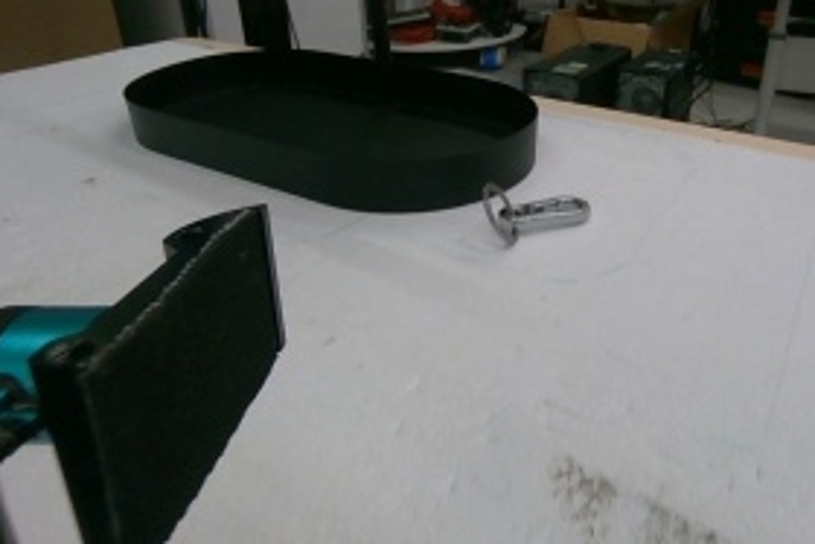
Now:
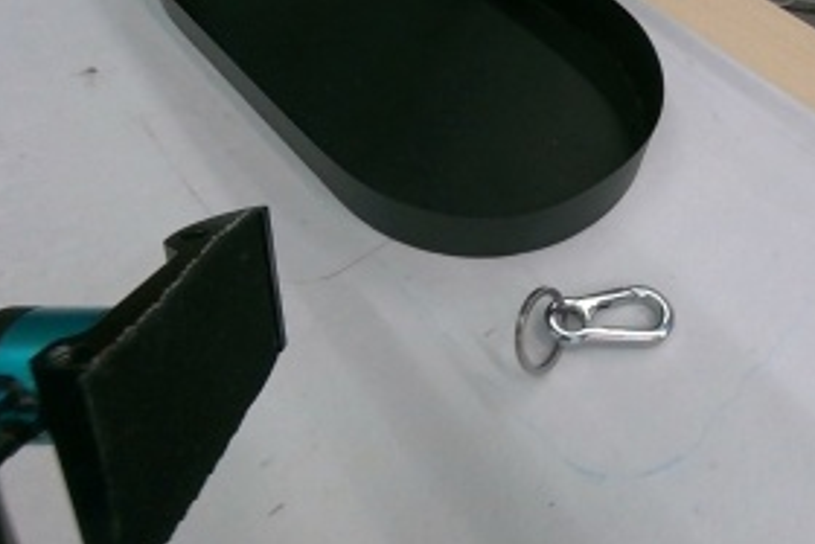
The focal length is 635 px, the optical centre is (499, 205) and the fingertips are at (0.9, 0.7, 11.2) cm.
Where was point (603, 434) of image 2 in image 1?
[566, 263]
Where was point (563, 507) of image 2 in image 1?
[553, 298]
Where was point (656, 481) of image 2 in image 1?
[613, 276]
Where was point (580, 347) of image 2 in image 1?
[530, 230]
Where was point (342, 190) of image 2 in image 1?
[325, 196]
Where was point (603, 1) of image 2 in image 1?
[482, 86]
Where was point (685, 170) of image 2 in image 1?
[568, 157]
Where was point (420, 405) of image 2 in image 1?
[425, 275]
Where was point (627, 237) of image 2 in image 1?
[542, 186]
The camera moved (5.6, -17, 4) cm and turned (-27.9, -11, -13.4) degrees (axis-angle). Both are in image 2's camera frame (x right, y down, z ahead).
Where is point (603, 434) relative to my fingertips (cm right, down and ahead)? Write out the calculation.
In image 1: (566, 263)
Lens distortion: small
Corrected for the turn = (566, 263) rotated by (27.9, 11, 13.4) degrees = (727, -30)
Parallax in y = -30 − 434 = -464 px
Pixels from centre = -30 − 205 = -235 px
Depth = (focal length × move down − pixels from centre × move ahead) / parallax = (635 × (-17) − (-235) × 4) / (-464) = (-10795 − (-940)) / (-464) = -9855 / (-464) = 21.2 cm
Right of the camera = (x − centre x) × depth / focal length = (603 − 499) × 21.2 / 635 = 3.5 cm
Down from the camera = (y − centre y) × depth / focal length = (434 − 205) × 21.2 / 635 = 7.6 cm
Offset = (right, down, depth) − fingertips = (3.5, 7.6, 21.2) − (0.9, 0.7, 11.2) = (2.6, 6.9, 10.0) cm
If I closed now, would that point be between the fingertips? no
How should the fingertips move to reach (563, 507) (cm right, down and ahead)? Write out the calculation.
In image 1: (553, 298)
Lens distortion: small
Corrected for the turn = (553, 298) rotated by (27.9, 11, 13.4) degrees = (699, 6)
Parallax in y = 6 − 507 = -501 px
Pixels from centre = 6 − 205 = -199 px
Depth = (focal length × move down − pixels from centre × move ahead) / parallax = (635 × (-17) − (-199) × 4) / (-501) = (-10795 − (-796)) / (-501) = -9999 / (-501) = 20.0 cm
Right of the camera = (x − centre x) × depth / focal length = (563 − 499) × 20.0 / 635 = 2.0 cm
Down from the camera = (y − centre y) × depth / focal length = (507 − 205) × 20.0 / 635 = 9.5 cm
Offset = (right, down, depth) − fingertips = (2.0, 9.5, 20.0) − (0.9, 0.7, 11.2) = (1.1, 8.8, 8.8) cm
If I closed now, would that point be between the fingertips? no
